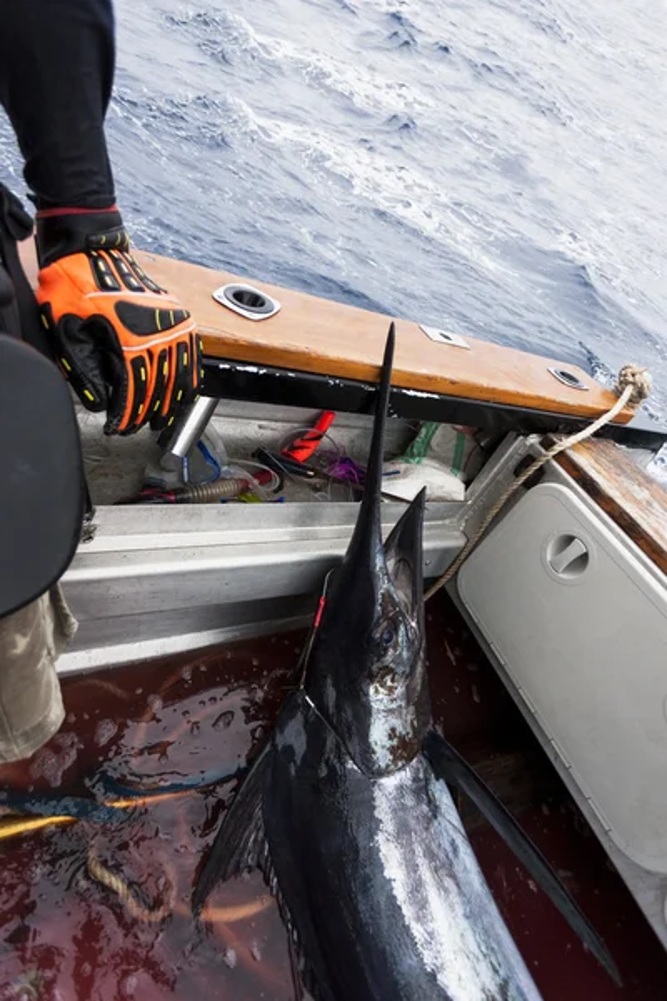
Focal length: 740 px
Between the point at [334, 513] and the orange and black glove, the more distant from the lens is the point at [334, 513].
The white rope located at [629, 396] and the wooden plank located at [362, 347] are twenty inches apart.
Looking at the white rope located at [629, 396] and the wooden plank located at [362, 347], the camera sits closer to the wooden plank.
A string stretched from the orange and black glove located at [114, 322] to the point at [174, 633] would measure twenty-three inches.
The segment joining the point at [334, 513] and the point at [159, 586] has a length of twelve inches.
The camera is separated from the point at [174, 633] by forty-six inches.
